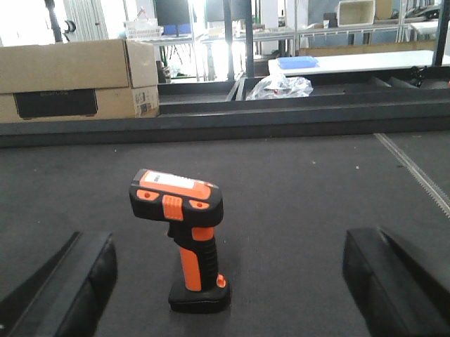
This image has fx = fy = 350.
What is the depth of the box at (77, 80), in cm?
100.9
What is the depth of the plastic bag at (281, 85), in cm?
171.2
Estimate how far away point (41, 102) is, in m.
1.047
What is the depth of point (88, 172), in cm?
88.4
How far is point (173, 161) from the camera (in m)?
0.904
